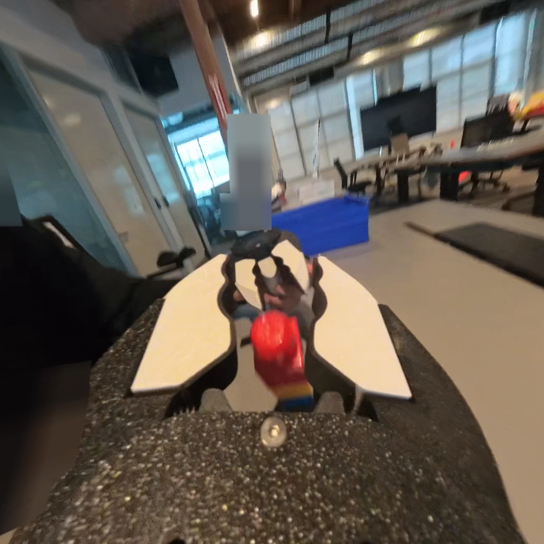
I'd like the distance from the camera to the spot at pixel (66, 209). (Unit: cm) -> 214.6
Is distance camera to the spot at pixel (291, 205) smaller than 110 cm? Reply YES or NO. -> NO
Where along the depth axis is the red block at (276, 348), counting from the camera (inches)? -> 6.2
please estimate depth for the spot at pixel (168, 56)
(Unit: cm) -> 352.1
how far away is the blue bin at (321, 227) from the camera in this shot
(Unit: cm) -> 56.6
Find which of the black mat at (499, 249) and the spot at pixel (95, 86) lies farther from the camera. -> spot at pixel (95, 86)
